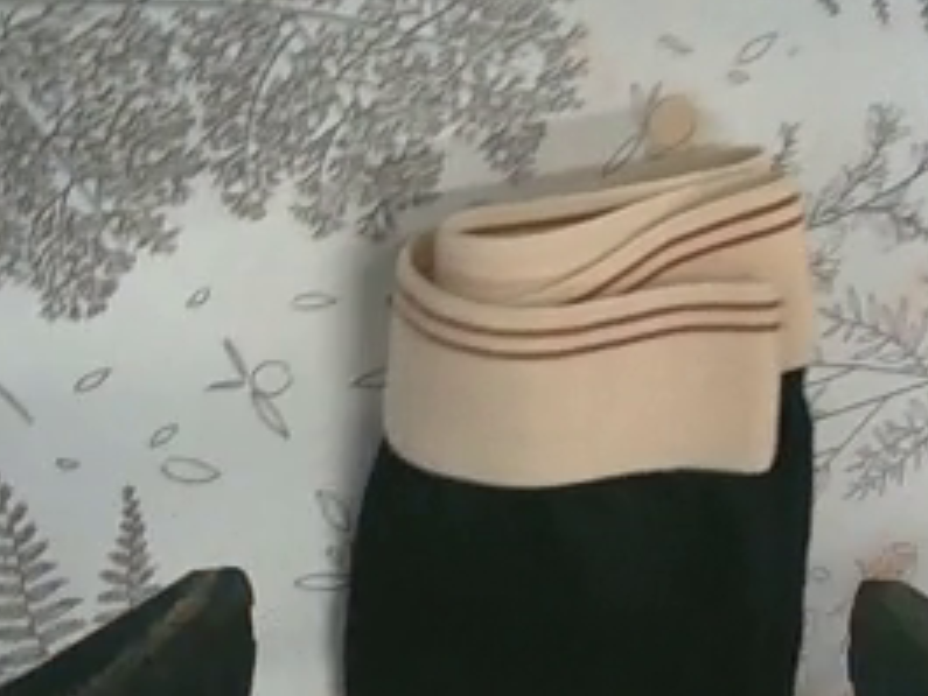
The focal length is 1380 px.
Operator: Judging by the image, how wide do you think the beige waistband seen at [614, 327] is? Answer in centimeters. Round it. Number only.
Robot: 5
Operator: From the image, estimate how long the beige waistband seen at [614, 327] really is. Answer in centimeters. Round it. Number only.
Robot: 7
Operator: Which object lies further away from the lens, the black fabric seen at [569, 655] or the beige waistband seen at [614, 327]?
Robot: black fabric
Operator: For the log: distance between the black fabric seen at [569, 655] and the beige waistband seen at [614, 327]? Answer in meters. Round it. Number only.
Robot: 0.08
